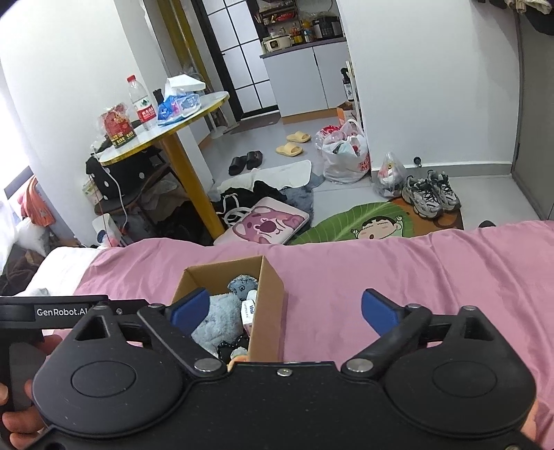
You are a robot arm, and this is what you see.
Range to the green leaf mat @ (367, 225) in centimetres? 105.7 centimetres
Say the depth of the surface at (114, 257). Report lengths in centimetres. 59.3 centimetres
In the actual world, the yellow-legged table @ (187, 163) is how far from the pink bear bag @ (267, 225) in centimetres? 41.7 centimetres
